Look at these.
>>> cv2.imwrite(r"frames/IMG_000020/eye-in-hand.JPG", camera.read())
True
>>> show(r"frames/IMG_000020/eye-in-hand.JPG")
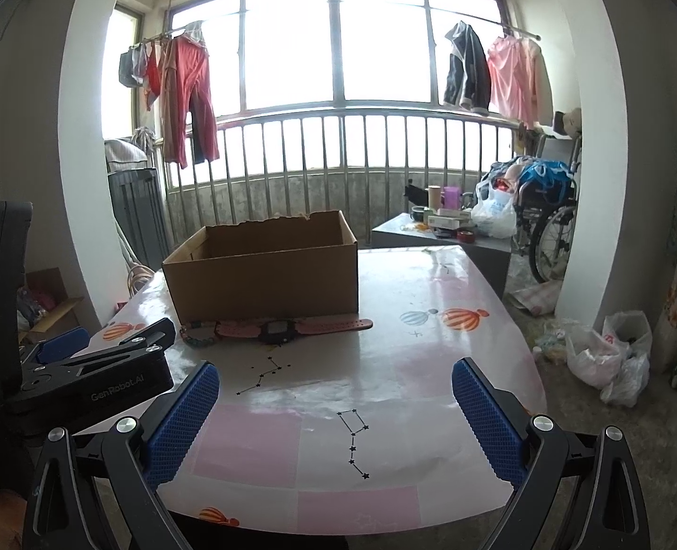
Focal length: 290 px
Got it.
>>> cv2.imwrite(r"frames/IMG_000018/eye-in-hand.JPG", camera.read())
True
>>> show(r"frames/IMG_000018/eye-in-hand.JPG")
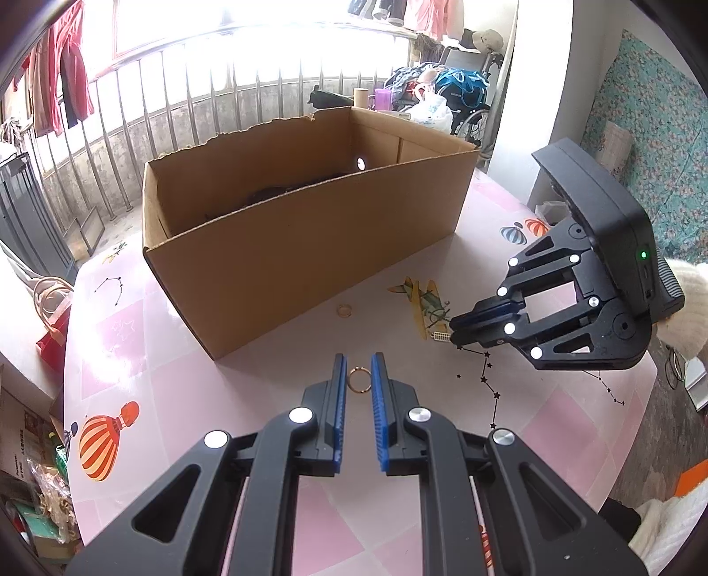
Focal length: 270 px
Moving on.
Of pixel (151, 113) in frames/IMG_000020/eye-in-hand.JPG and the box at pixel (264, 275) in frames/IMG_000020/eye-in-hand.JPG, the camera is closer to the box at pixel (264, 275) in frames/IMG_000020/eye-in-hand.JPG.
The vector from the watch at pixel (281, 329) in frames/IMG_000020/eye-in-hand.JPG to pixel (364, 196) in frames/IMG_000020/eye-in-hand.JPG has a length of 164 centimeters.
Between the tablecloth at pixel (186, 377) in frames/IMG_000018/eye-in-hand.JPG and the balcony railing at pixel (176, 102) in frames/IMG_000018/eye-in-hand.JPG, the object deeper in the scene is the balcony railing.
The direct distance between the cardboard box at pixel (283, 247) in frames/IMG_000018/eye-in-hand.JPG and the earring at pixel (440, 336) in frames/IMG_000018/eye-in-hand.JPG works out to 14 centimeters.
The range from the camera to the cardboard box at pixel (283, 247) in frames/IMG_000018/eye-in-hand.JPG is 17 centimeters.
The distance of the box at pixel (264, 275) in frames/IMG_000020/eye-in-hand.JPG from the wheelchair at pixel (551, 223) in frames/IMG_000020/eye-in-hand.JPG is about 139 centimeters.
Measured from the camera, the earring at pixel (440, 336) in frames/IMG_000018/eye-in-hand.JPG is 22 centimeters away.
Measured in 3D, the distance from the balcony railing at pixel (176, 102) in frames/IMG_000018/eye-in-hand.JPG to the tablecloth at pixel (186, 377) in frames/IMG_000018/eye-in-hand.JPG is 178 centimeters.
